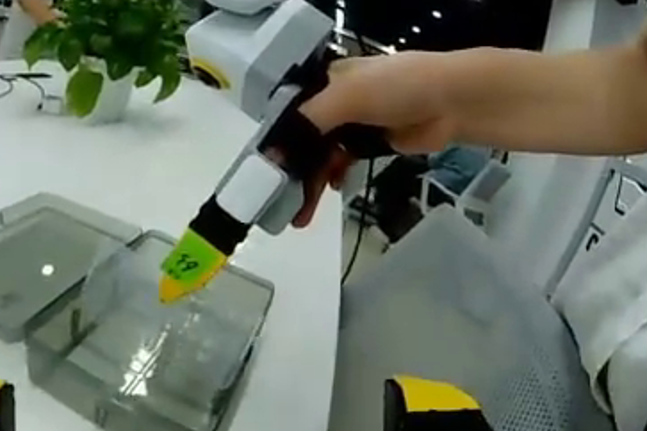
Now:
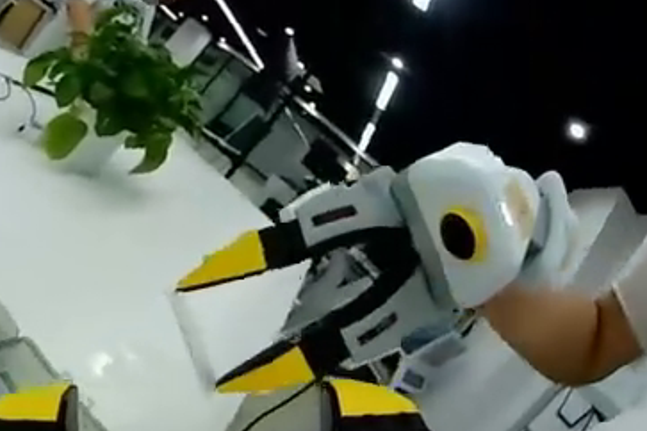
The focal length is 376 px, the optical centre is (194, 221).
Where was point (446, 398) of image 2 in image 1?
[509, 228]
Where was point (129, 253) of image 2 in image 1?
[187, 166]
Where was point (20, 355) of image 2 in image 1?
[151, 249]
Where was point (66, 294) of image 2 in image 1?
[156, 207]
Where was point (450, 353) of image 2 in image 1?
[497, 183]
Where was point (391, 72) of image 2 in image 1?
out of view
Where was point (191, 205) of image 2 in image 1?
[214, 119]
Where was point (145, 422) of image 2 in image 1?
[274, 283]
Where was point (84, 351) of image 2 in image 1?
hidden
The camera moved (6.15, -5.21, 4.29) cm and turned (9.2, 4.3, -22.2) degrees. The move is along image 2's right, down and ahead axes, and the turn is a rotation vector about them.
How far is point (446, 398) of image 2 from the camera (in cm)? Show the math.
Same point in image 1: (509, 228)
Lens distortion: too large to triangulate
Depth by eye ≈ 178.0 cm
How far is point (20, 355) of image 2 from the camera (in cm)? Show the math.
Same point in image 1: (151, 249)
Lens distortion: too large to triangulate
Depth by eye ≈ 25.6 cm
